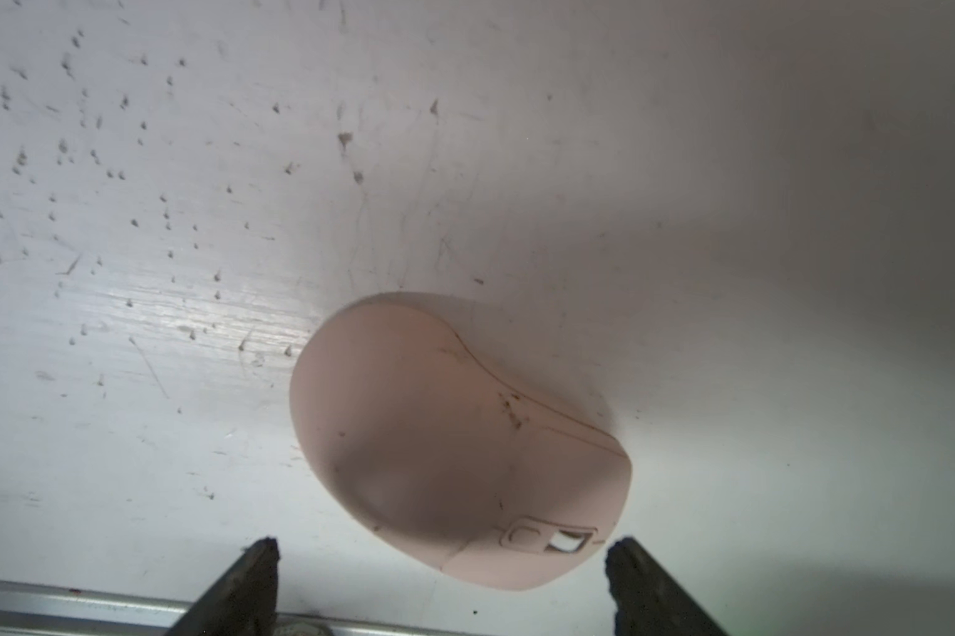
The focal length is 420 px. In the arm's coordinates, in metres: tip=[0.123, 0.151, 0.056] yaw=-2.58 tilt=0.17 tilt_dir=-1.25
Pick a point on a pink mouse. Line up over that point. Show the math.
Pink mouse: pixel (521, 517)
Spot straight below the gripper: (442, 434)
Offset right in the picture ≈ 0.022 m
Offset up in the picture ≈ -0.007 m
Picture right, in the arm's axes = (cos(yaw), sin(yaw)) = (cos(-2.58), sin(-2.58)) = (-0.846, -0.533)
Picture up, in the arm's axes = (-sin(yaw), cos(yaw)) = (0.533, -0.846)
Move = offset right * picture right + offset up * picture up = 0.022 * (-0.846, -0.533) + (-0.007) * (0.533, -0.846) = (-0.022, -0.006) m
Target = tip + move = (0.123, 0.151) + (-0.022, -0.006) = (0.101, 0.145) m
Distance to move = sqrt((-0.022)^2 + (-0.006)^2) = 0.023 m
Already lined up (within 0.02 m)? 0.023 >= 0.02, so no
